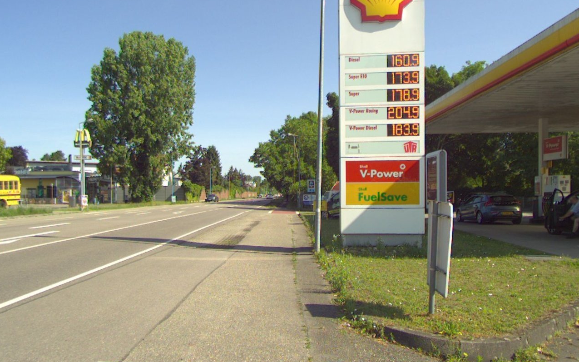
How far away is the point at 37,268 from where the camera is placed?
297 inches

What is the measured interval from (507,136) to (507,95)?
931 inches

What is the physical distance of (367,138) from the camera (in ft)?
36.7

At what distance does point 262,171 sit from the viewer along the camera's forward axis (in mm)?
61198

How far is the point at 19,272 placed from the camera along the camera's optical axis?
705 centimetres

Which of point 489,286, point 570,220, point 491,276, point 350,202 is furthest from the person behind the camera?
point 570,220

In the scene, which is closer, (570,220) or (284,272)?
(284,272)

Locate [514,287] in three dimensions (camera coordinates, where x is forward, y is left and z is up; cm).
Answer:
(664, -321, -147)

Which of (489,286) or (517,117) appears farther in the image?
(517,117)

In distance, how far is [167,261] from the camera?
8.86 meters

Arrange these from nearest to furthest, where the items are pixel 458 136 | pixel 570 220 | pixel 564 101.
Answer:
1. pixel 570 220
2. pixel 564 101
3. pixel 458 136

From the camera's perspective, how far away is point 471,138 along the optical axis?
39.9 meters

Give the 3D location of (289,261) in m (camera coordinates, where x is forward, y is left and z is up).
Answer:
(9.24, 0.02, -1.61)

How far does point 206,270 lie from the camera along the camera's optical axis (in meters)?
7.99

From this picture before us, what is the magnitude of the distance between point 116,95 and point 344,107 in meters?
60.5

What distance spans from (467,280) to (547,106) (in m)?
16.3

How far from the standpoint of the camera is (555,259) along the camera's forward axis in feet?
29.8

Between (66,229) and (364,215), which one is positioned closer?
(364,215)

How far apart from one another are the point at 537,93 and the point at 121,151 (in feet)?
185

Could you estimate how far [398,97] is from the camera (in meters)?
11.2

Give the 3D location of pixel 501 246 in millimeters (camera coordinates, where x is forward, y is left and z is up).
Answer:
(10655, -4840, -1466)

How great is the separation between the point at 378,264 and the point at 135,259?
4.84 meters

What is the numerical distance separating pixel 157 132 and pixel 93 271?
201 feet
